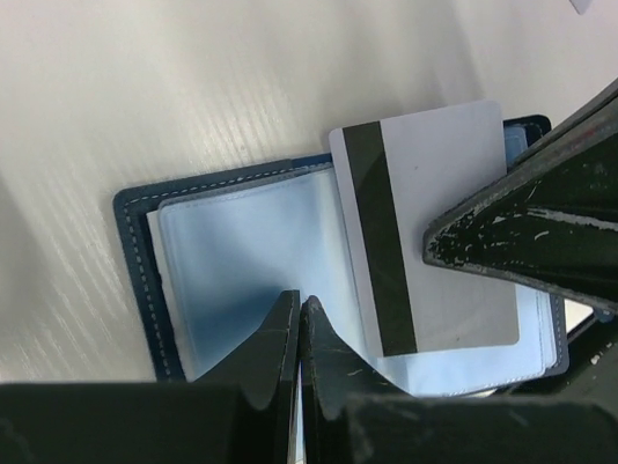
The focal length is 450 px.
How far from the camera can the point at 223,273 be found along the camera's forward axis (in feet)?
0.472

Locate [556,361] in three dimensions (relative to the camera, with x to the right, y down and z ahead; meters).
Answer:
(0.095, 0.050, 0.173)

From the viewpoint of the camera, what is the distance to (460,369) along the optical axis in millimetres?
175

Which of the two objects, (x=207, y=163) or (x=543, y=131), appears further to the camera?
(x=543, y=131)

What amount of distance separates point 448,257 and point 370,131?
0.048m

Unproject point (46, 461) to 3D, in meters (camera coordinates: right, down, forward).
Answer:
(-0.018, 0.016, 0.030)

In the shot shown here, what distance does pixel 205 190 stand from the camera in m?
0.143

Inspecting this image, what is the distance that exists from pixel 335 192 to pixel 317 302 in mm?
43

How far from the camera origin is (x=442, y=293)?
0.159m

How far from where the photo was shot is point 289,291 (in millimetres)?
148

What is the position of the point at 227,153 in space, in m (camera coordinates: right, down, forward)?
(-0.026, -0.025, 0.146)

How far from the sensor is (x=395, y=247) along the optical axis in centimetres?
15.8

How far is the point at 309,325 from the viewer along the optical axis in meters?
0.112

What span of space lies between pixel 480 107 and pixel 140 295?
0.383 feet

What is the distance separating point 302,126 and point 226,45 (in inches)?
1.40

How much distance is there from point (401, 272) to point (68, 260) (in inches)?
4.21

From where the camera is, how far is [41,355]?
12.5cm

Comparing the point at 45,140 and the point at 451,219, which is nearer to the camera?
the point at 45,140

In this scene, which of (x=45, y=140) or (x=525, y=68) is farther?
(x=525, y=68)

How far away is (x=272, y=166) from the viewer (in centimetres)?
15.2

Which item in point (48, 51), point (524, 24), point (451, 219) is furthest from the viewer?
point (524, 24)

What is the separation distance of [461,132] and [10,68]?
0.423 feet

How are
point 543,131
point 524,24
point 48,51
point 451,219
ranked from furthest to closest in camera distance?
point 524,24
point 543,131
point 451,219
point 48,51
